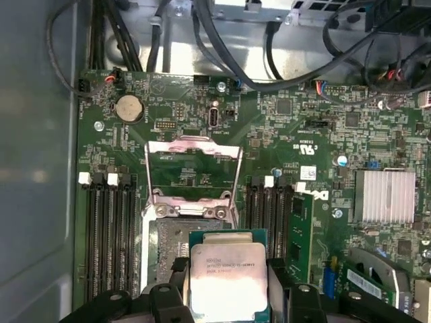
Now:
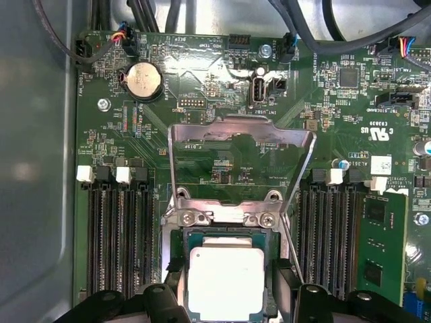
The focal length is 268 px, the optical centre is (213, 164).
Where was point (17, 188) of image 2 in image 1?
[38, 189]
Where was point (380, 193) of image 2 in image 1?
[300, 194]
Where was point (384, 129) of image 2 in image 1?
[310, 146]
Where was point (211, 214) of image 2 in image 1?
[179, 208]
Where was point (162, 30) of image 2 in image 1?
[144, 68]
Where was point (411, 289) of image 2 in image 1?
[329, 265]
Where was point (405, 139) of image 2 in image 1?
[326, 153]
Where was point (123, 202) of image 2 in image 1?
[113, 199]
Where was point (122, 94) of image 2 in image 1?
[112, 118]
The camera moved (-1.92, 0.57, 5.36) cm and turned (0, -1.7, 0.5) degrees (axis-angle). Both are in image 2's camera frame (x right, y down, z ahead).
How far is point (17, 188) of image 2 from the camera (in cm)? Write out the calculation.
In image 1: (38, 189)
Lens distortion: small
Without the rotation = (38, 189) rotated by (0, 1.7, -0.5) degrees = (49, 190)
Shift in x = 49 − 17 = 32 px
Pixels from centre = 49 − 213 = -164 px
Depth = (focal length × move right − pixels from centre × move ahead) / shift = (268 × (-1.92) − (-164) × 5.36) / 32 = (-514.56 − (-879.04)) / 32 = 364.48 / 32 = 11.4 cm
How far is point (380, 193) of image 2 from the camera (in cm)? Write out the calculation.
In image 1: (300, 194)
Lens distortion: small
Without the rotation = (300, 194) rotated by (0, 1.7, -0.5) degrees = (309, 194)
Shift in x = 309 − 380 = -71 px
Pixels from centre = 309 − 213 = 96 px
Depth = (focal length × move right − pixels from centre × move ahead) / shift = (268 × (-1.92) − 96 × 5.36) / (-71) = (-514.56 − 514.56) / (-71) = -1029.12 / (-71) = 14.5 cm
